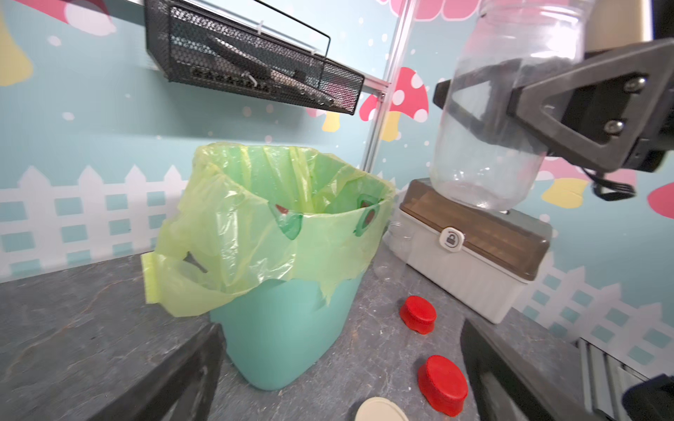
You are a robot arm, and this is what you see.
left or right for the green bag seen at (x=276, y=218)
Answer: left
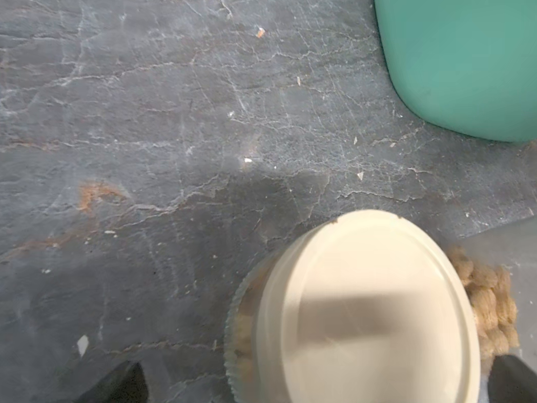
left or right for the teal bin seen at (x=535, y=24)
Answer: right
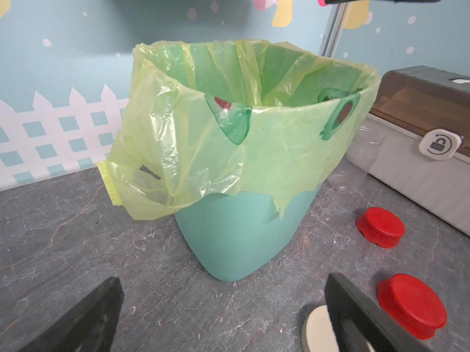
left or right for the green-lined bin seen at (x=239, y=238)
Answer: right
